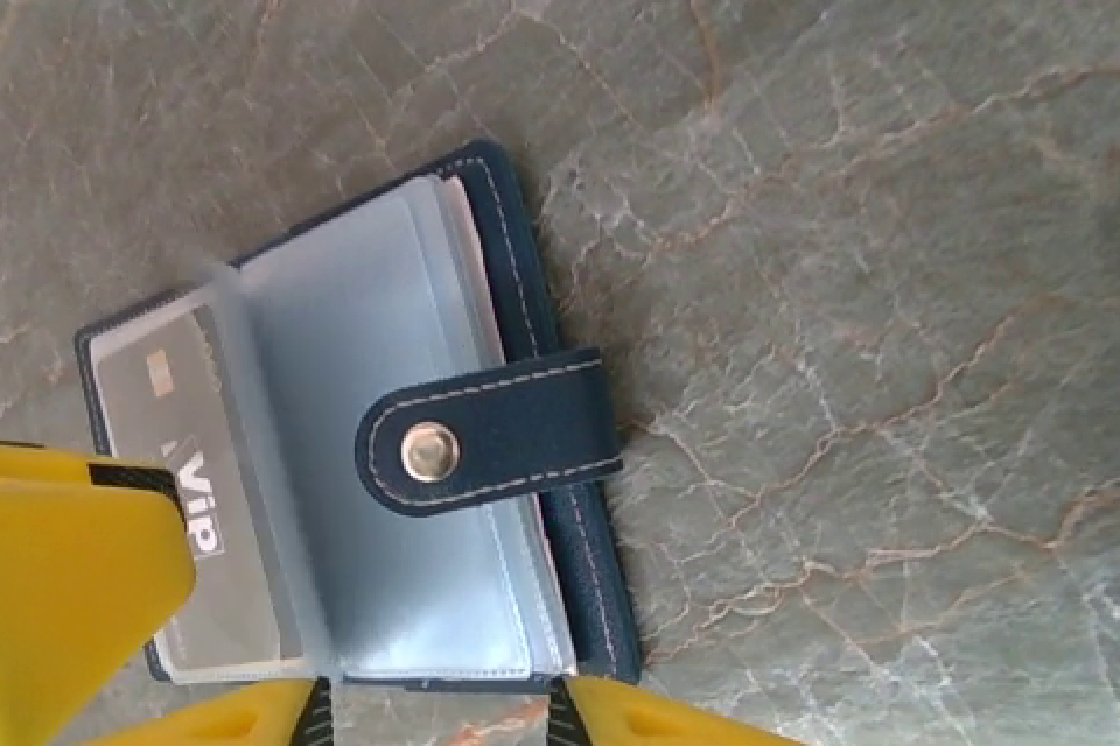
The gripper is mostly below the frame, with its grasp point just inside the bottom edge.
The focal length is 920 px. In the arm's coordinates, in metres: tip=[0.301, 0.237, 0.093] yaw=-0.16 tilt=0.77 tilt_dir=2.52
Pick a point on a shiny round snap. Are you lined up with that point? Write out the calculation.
Shiny round snap: pixel (430, 446)
Where the gripper would land if it went straight down: (744, 536)
Gap right in the picture: about -0.041 m
Gap up in the picture: about 0.015 m
Picture right, in the arm's axes = (cos(yaw), sin(yaw)) = (cos(-0.16), sin(-0.16)) = (0.987, -0.159)
Picture up, in the arm's axes = (-sin(yaw), cos(yaw)) = (0.159, 0.987)
Move = gap right * picture right + gap up * picture up = -0.041 * (0.987, -0.159) + 0.015 * (0.159, 0.987) = (-0.038, 0.021) m
New position = tip + move = (0.301, 0.237) + (-0.038, 0.021) = (0.263, 0.258) m
Length of the move = sqrt((-0.038)^2 + 0.021^2) = 0.043 m
Lined up (within 0.02 m)? 0.043 >= 0.02, so no
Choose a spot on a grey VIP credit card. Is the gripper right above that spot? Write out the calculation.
Grey VIP credit card: pixel (164, 392)
Where the gripper would land if it went straight down: (744, 536)
Gap right in the picture: about -0.144 m
Gap up in the picture: about 0.011 m
Picture right, in the arm's axes = (cos(yaw), sin(yaw)) = (cos(-0.16), sin(-0.16)) = (0.987, -0.159)
Picture up, in the arm's axes = (-sin(yaw), cos(yaw)) = (0.159, 0.987)
Move = gap right * picture right + gap up * picture up = -0.144 * (0.987, -0.159) + 0.011 * (0.159, 0.987) = (-0.140, 0.034) m
New position = tip + move = (0.301, 0.237) + (-0.140, 0.034) = (0.161, 0.271) m
Length of the move = sqrt((-0.140)^2 + 0.034^2) = 0.144 m
Lined up (within 0.02 m)? 0.144 >= 0.02, so no
